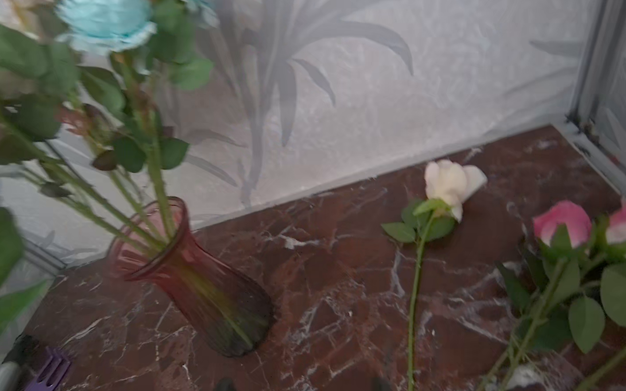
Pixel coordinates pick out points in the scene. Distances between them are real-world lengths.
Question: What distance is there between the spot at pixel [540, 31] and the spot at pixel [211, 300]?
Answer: The Euclidean distance from the spot at pixel [540, 31] to the spot at pixel [211, 300] measures 56.1 cm.

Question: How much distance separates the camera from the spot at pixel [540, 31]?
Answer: The camera is separated from the spot at pixel [540, 31] by 45.6 cm.

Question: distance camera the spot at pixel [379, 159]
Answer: The camera is separated from the spot at pixel [379, 159] by 58.3 cm.

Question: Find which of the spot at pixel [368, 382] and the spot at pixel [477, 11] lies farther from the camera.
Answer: In terms of distance to the camera, between the spot at pixel [368, 382] and the spot at pixel [477, 11] the larger belongs to the spot at pixel [477, 11].

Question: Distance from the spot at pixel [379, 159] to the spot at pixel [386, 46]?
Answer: Measured point to point, the spot at pixel [386, 46] and the spot at pixel [379, 159] are 18.5 cm apart.

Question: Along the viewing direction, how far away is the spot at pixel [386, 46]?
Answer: In this image, the depth of the spot at pixel [386, 46] is roughly 46.5 cm.

